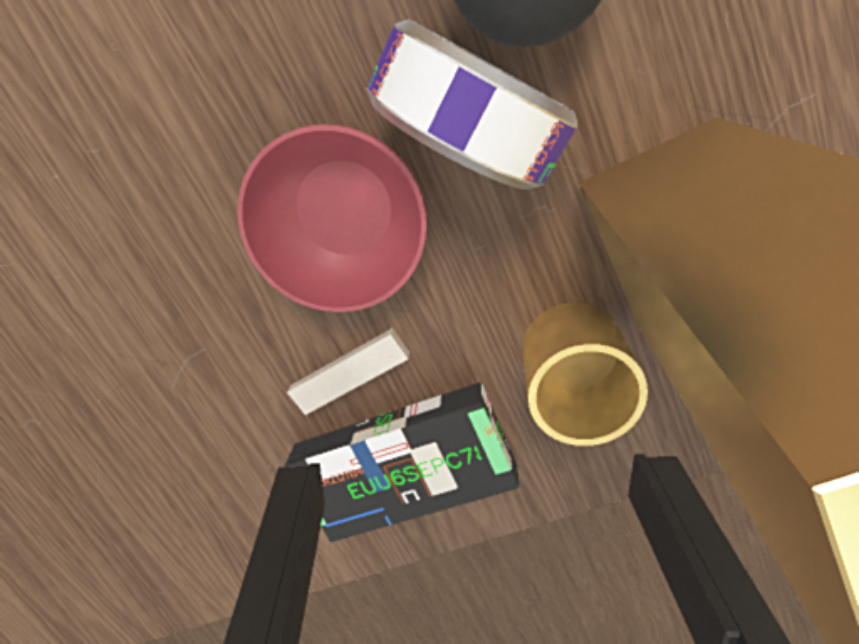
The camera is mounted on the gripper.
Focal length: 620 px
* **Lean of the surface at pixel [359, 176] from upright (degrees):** 89
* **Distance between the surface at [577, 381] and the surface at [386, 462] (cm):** 11.9
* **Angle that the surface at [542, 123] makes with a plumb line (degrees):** 54
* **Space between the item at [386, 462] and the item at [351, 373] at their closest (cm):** 2.0
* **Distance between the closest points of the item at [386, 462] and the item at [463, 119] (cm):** 12.5
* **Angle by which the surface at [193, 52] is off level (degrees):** 0
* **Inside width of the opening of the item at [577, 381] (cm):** 5.0
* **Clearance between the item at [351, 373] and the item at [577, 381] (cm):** 6.4
